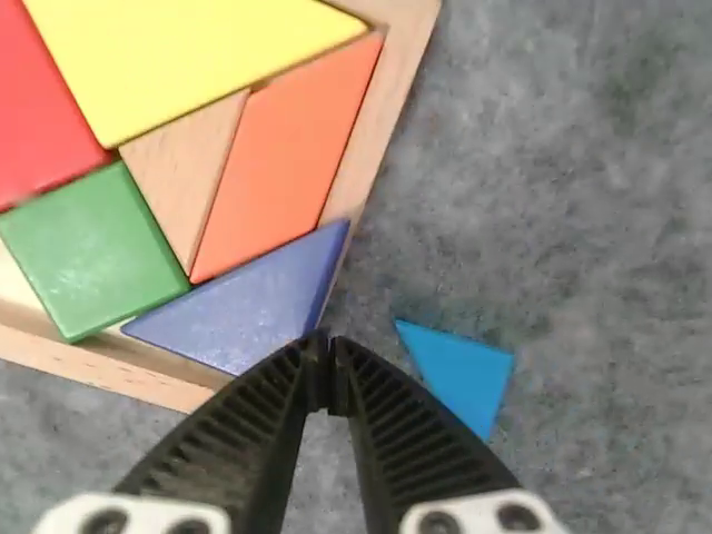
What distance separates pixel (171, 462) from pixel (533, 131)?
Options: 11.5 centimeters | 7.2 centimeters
11.5 centimeters
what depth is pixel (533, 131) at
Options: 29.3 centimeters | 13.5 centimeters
13.5 centimeters
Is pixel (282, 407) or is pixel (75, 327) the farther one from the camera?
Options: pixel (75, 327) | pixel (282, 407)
pixel (75, 327)
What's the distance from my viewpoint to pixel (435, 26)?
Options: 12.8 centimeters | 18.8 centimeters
12.8 centimeters
